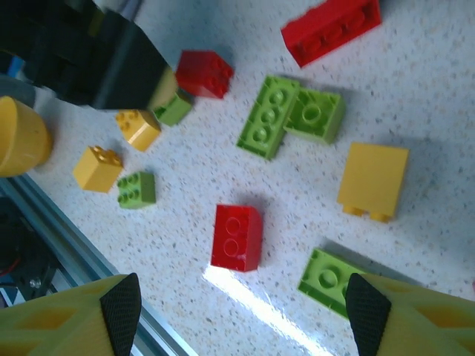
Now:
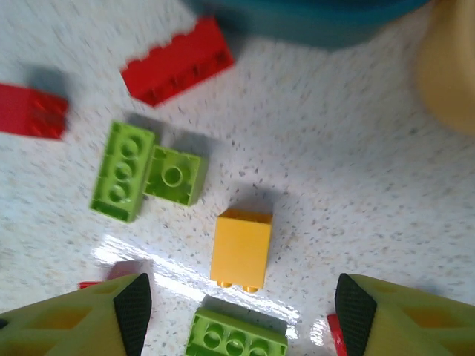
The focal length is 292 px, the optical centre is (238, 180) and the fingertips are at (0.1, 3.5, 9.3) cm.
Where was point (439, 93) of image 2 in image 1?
out of view
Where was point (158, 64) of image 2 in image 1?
[310, 21]
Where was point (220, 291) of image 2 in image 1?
[342, 235]
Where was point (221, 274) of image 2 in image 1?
[348, 199]
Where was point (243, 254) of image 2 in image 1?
[373, 178]
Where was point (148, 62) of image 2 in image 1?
[302, 20]
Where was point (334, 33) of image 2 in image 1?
out of view
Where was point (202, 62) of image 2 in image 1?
[350, 19]
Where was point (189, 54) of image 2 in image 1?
[339, 8]
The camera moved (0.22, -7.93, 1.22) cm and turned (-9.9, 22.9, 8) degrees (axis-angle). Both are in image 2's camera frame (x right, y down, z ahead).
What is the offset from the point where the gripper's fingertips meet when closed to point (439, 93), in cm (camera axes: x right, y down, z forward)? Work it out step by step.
Match in image 1: out of view, so can't triangulate
Depth by eye ≈ 15.7 cm
Right of the camera ≈ 10.9 cm
Down from the camera ≈ -4.8 cm
Offset = (right, down, depth) − fingertips = (10.9, -4.8, 15.7) − (0.1, 3.5, 9.3) = (10.8, -8.3, 6.4) cm
If I closed now, would that point be between the fingertips? no
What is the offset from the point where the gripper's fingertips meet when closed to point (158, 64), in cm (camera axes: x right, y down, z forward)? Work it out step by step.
Match in image 1: (310, 21)
Lens distortion: small
Without the rotation = (310, 21) rotated by (9.9, -22.9, -8) degrees = (164, -53)
Parallax in y = -53 − 64 = -117 px
Pixels from centre = -53 − 180 = -233 px
Depth = (focal length × move down − pixels from centre × move ahead) ÷ parallax = (292 × (-7.93) − (-233) × 1.22) ÷ (-117) = (-2315.56 − (-284.26)) ÷ (-117) = -2031.3 ÷ (-117) = 17.4 cm
Right of the camera = (x − centre x) × depth ÷ focal length = (158 − 238) × 17.4 ÷ 292 = -4.8 cm
Down from the camera = (y − centre y) × depth ÷ focal length = (64 − 180) × 17.4 ÷ 292 = -6.9 cm
Offset = (right, down, depth) − fingertips = (-4.8, -6.9, 17.4) − (0.1, 3.5, 9.3) = (-4.9, -10.4, 8.1) cm
If I closed now, would that point be between the fingertips? no
